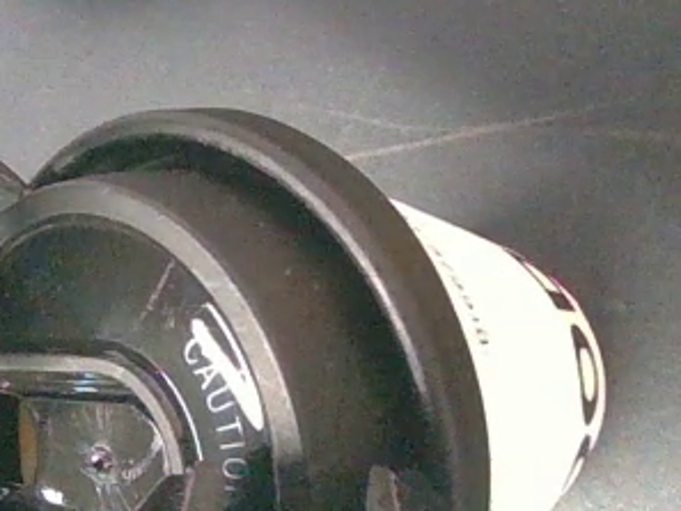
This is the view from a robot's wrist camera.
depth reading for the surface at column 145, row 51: 10.7 inches
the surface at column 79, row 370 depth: 4.5 inches
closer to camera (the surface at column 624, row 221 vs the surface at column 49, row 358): The surface at column 49, row 358
